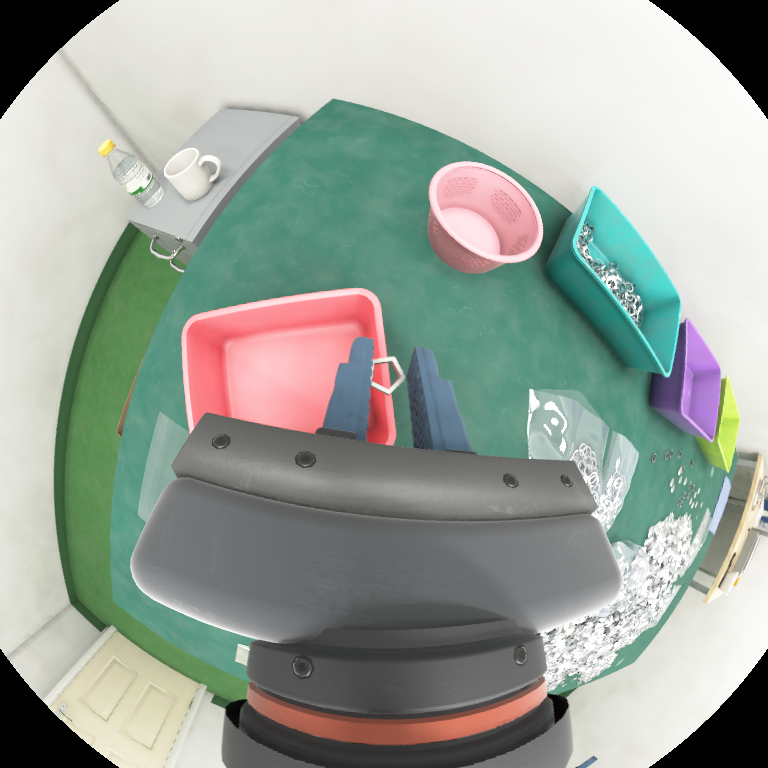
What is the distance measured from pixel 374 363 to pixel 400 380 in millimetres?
17

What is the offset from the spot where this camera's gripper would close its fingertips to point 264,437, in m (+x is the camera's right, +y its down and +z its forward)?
(-0.032, 0.026, -0.091)

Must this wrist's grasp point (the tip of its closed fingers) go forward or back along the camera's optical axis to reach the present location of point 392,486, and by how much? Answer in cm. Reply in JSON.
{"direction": "back", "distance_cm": 9.5}

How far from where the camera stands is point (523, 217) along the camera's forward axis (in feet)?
0.901

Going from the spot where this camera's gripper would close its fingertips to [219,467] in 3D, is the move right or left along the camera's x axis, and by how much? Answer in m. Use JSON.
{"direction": "left", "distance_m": 0.039}

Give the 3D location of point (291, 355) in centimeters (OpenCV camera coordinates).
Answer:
(-10.3, -3.2, 30.1)

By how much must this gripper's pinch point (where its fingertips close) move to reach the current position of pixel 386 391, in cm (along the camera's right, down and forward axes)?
(-0.2, 1.8, 0.0)

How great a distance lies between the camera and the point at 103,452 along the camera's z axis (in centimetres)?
90.9

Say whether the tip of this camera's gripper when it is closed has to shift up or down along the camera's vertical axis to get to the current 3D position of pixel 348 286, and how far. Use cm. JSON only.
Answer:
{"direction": "up", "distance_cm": 9.9}

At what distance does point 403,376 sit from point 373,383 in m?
0.017

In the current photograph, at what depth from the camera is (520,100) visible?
0.245 m

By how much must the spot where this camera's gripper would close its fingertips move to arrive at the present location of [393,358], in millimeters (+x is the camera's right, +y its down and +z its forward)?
(2, 0, 4)

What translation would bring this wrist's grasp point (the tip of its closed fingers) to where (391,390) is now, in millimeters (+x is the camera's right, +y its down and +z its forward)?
(0, 17, 0)

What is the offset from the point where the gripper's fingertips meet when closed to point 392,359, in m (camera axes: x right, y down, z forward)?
(0.001, 0.000, 0.004)

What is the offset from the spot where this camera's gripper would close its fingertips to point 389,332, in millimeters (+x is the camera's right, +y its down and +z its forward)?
(3, -45, 164)

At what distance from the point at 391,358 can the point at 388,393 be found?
20 mm

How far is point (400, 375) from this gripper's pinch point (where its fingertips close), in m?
0.011

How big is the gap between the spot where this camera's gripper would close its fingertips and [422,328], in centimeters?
18.0

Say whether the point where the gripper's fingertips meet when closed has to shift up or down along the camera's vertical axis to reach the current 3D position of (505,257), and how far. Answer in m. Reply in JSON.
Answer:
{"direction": "up", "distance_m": 0.113}

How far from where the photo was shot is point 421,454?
67mm
